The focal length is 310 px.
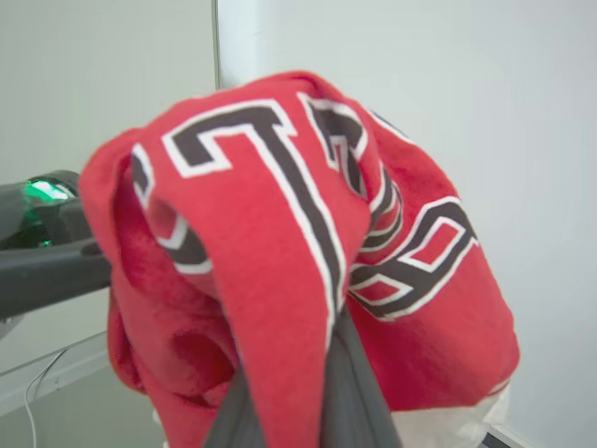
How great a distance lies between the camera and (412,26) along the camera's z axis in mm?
592

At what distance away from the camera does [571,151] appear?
17.10 inches

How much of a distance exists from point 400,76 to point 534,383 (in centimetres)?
66.2

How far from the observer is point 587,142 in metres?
0.418

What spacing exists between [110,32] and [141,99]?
122 mm

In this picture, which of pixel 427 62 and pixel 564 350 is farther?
pixel 427 62

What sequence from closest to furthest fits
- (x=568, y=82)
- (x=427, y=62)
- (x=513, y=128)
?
1. (x=568, y=82)
2. (x=513, y=128)
3. (x=427, y=62)

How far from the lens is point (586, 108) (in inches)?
16.22

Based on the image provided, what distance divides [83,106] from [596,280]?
0.934m

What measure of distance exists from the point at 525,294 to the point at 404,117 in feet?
1.366

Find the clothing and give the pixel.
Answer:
(286,217)

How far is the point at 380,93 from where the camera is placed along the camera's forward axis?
2.227 ft

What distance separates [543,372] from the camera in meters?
0.511

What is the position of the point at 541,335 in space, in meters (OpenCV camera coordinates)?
(0.439, 0.200, 0.505)

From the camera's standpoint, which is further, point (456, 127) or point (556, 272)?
point (456, 127)

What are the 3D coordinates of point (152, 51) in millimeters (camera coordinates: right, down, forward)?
(-297, -348, 641)

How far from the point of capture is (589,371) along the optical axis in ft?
1.482

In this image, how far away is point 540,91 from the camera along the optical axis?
0.454 m
